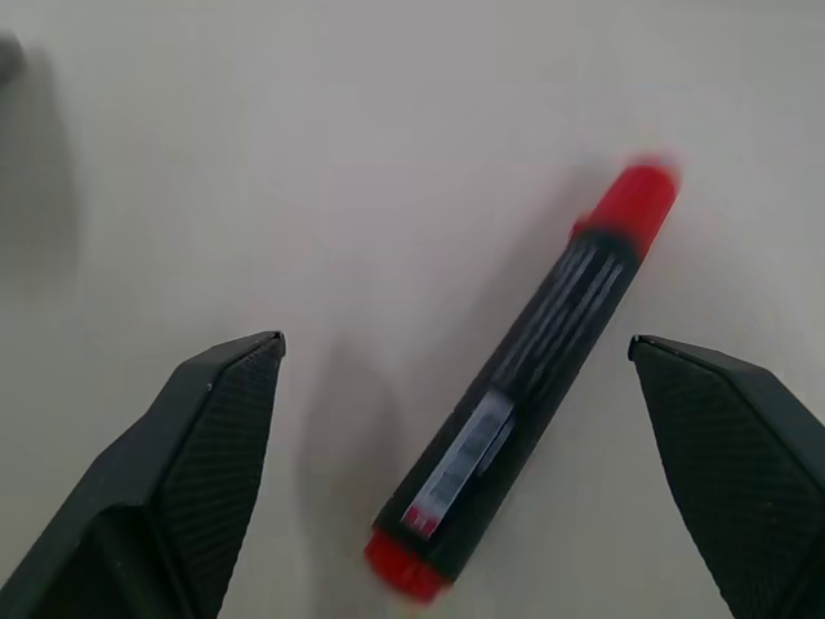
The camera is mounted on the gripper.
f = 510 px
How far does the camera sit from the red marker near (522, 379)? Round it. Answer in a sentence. Relative to the camera, the red marker near (522, 379) sits at a depth of 11 cm.
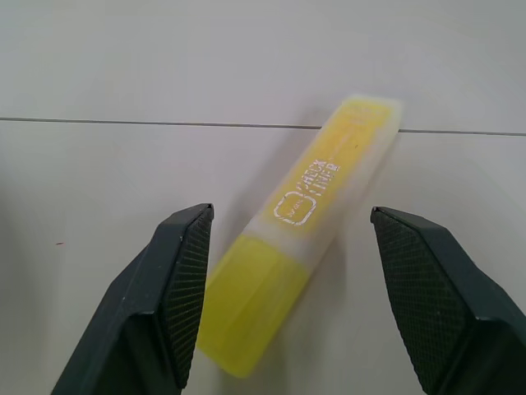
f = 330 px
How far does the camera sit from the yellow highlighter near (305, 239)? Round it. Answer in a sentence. Relative to the camera, the yellow highlighter near (305, 239) sits at a depth of 11 cm.
